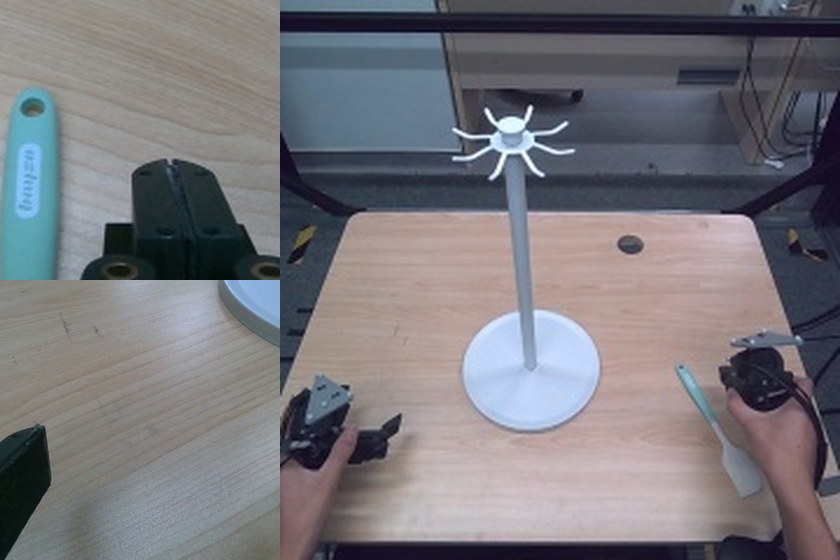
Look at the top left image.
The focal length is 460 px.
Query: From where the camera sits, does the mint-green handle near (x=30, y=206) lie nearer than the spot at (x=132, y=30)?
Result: yes
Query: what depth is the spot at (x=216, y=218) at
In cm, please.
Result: 8.0 centimeters
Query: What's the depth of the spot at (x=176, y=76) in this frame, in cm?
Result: 16.8 centimeters
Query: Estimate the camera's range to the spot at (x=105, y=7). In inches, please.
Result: 7.1 inches
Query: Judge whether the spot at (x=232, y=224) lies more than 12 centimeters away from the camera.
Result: no
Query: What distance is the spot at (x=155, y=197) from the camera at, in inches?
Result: 3.4 inches
